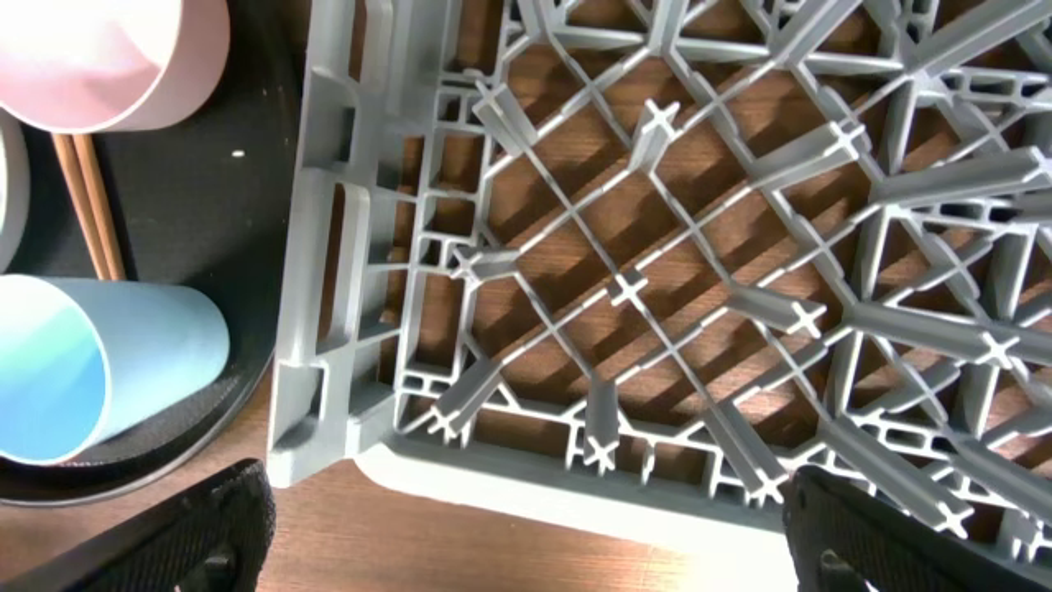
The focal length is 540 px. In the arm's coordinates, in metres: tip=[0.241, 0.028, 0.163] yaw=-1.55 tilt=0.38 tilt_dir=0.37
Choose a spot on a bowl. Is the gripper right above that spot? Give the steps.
Bowl: pixel (114, 60)
Spot straight below the gripper: (569, 345)
Gap right in the picture: about -0.246 m
Gap up in the picture: about 0.146 m
Picture right, in the arm's axes = (cos(yaw), sin(yaw)) = (cos(-1.55), sin(-1.55)) = (0.021, -1.000)
Picture up, in the arm's axes = (-sin(yaw), cos(yaw)) = (1.000, 0.021)
Move = gap right * picture right + gap up * picture up = -0.246 * (0.021, -1.000) + 0.146 * (1.000, 0.021) = (0.141, 0.249) m
Goal = tip + move = (0.241, 0.028) + (0.141, 0.249) = (0.382, 0.277) m
Length of the move = sqrt(0.141^2 + 0.249^2) = 0.286 m
Lined up (within 0.02 m)? 0.286 >= 0.02, so no
